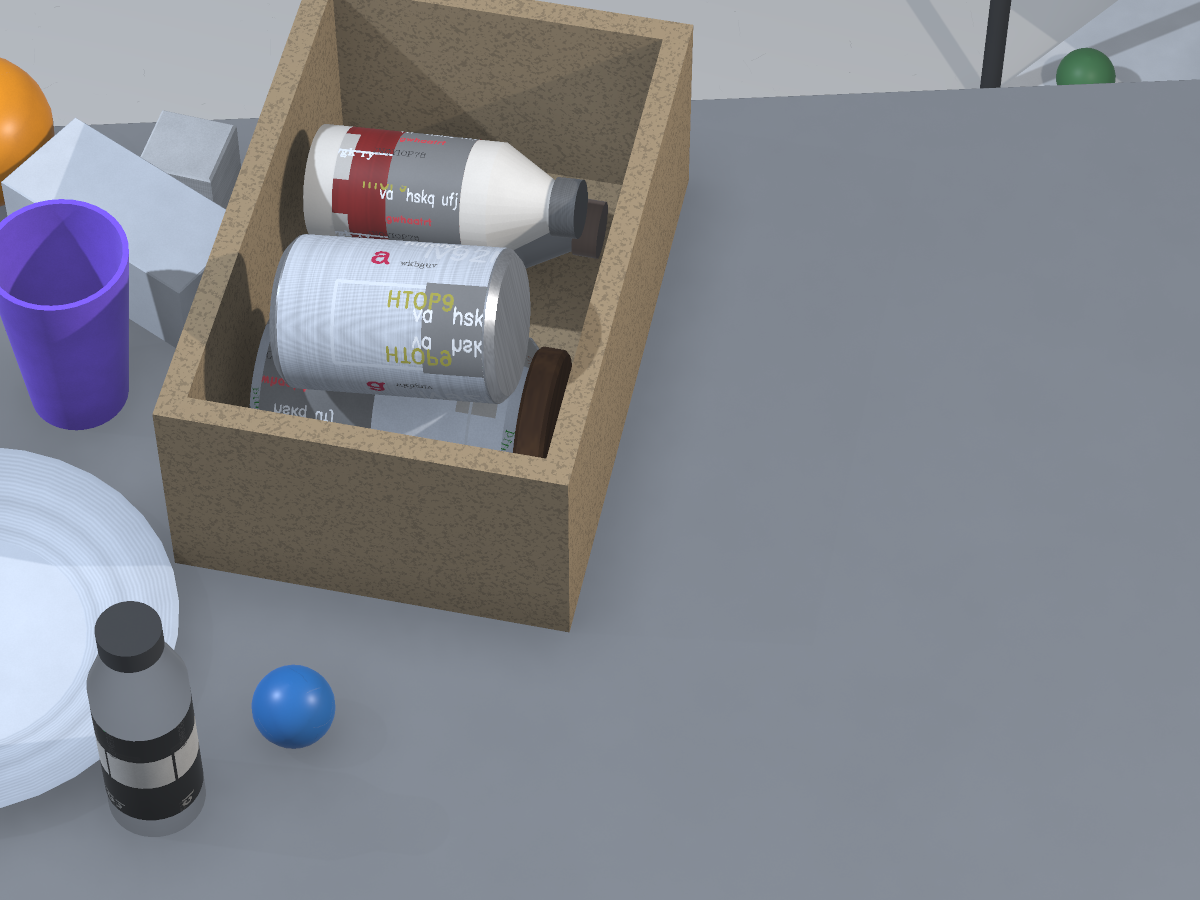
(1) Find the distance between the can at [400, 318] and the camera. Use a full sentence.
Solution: The distance from the camera to the can at [400, 318] comes out to 1.76 metres.
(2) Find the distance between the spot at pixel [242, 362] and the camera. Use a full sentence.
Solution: The distance from the camera to the spot at pixel [242, 362] comes out to 1.88 metres.
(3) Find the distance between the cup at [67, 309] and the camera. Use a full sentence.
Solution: The distance from the camera to the cup at [67, 309] comes out to 1.82 metres.
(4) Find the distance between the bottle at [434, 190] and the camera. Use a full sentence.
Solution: The distance from the camera to the bottle at [434, 190] comes out to 1.88 metres.
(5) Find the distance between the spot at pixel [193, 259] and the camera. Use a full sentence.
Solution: The distance from the camera to the spot at pixel [193, 259] comes out to 1.92 metres.
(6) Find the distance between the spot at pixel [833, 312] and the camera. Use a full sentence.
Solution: The distance from the camera to the spot at pixel [833, 312] comes out to 1.96 metres.
